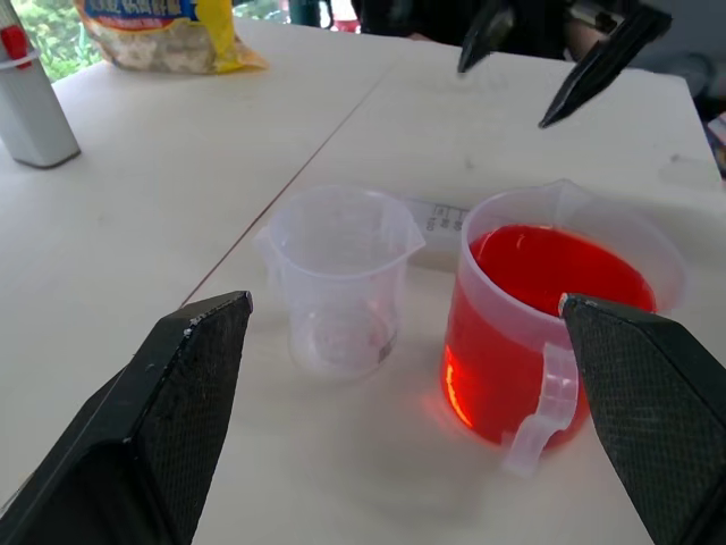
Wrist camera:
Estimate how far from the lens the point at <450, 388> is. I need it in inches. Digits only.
9.1

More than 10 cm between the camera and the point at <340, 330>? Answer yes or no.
yes

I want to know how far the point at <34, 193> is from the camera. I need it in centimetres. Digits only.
37.3

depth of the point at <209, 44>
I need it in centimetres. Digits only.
52.5

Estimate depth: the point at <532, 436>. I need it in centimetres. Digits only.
16.9

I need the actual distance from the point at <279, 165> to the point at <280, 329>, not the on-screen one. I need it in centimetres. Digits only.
19.2

